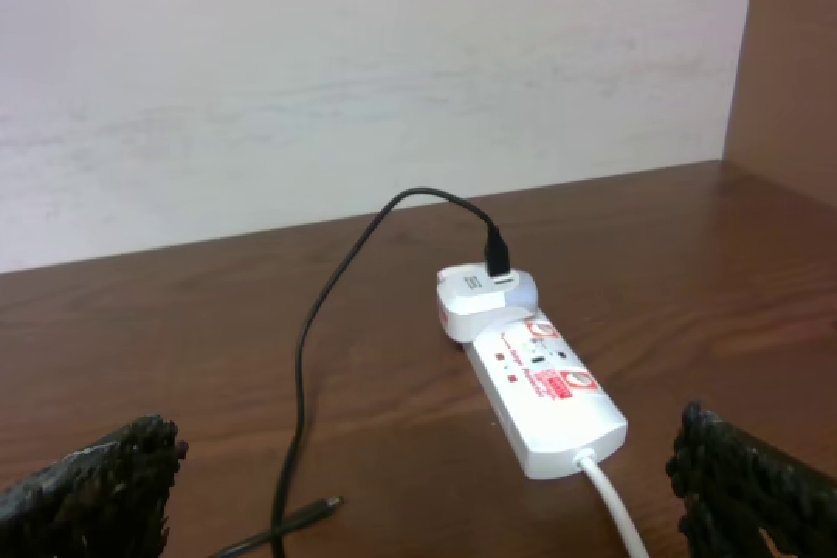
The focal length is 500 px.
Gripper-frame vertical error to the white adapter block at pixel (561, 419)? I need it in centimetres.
The TCP, moving up or down in gripper coordinates to center on the white adapter block at pixel (561, 419), needs to go 12.0 cm down.
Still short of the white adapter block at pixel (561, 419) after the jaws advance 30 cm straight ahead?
No.
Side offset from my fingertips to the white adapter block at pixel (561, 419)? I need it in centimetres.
Roughly 8.3 cm right for the white adapter block at pixel (561, 419).
